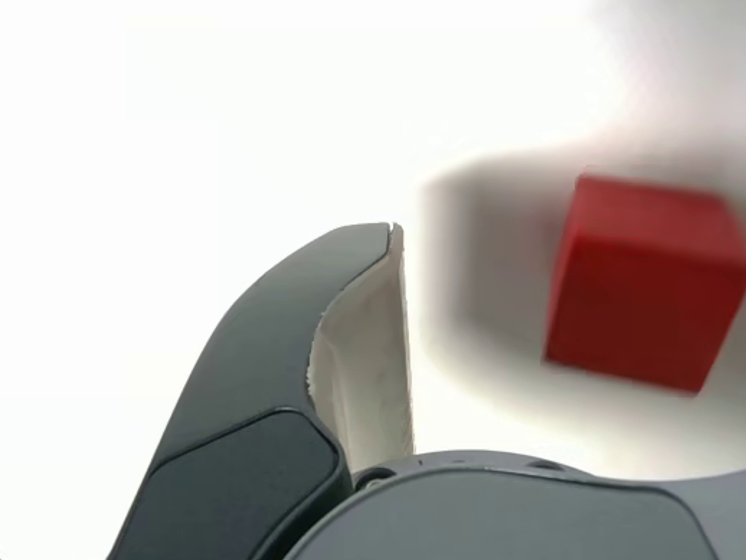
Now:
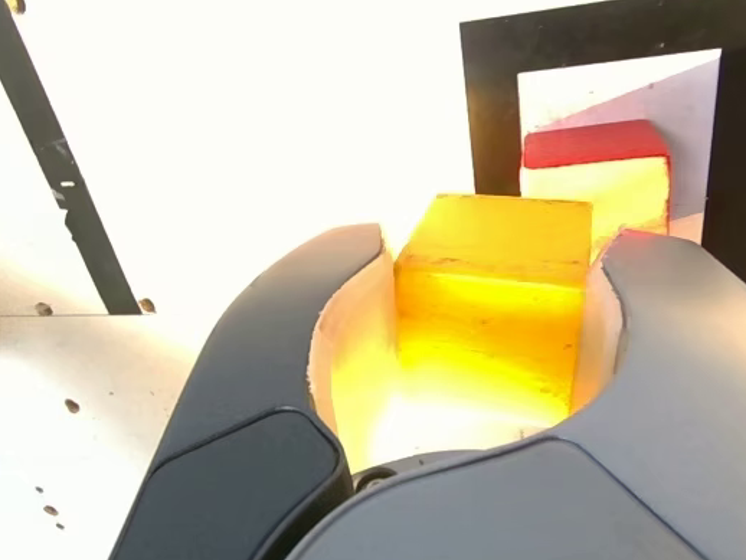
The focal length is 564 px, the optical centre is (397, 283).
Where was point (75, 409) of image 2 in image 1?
out of view
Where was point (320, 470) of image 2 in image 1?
on the gripper
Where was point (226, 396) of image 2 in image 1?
on the gripper
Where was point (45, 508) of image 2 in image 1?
out of view
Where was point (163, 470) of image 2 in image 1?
on the gripper
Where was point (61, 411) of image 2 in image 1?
out of view
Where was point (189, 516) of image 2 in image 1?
on the gripper
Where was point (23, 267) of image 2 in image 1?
out of view
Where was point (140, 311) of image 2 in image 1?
out of view
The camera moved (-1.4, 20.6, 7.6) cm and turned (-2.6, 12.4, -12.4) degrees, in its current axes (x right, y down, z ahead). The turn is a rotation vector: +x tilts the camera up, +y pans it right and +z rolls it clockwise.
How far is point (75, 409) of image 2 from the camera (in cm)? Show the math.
Same point in image 1: out of view, so can't triangulate
Depth by eye ≈ 32.7 cm
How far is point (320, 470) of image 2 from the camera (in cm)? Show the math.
Same point in image 1: it moves with the camera, so can't triangulate
Depth by eye ≈ 6.7 cm
